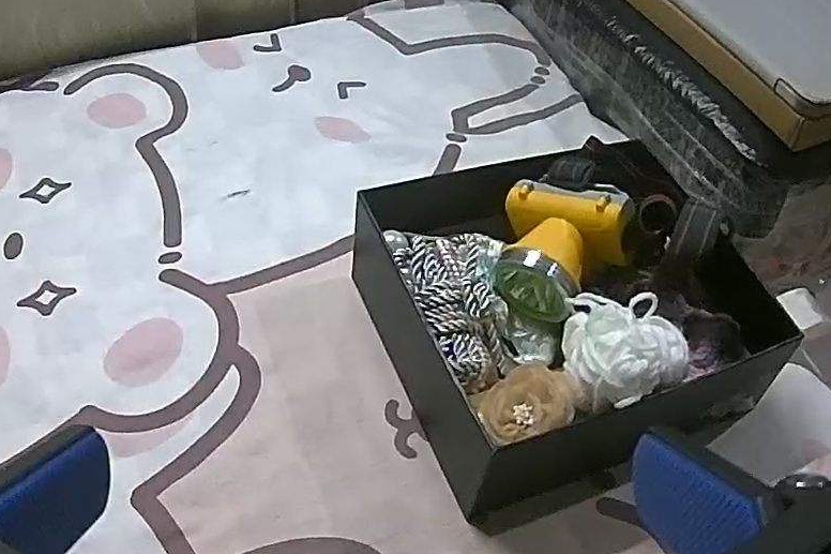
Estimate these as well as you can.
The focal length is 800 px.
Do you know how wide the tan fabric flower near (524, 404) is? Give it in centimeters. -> 4.6
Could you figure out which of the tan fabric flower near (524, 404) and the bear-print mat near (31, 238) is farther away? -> bear-print mat
